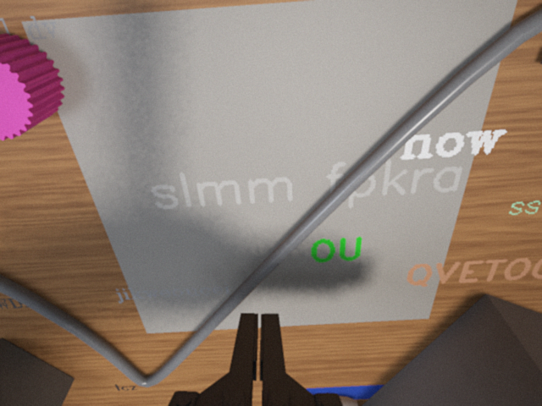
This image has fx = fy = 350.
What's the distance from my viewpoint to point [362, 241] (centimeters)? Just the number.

15.0

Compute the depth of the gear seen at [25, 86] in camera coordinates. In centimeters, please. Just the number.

9.5

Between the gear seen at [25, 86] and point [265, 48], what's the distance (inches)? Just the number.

2.7

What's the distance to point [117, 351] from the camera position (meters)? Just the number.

0.187

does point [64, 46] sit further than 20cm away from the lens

no

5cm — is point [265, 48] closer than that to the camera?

no

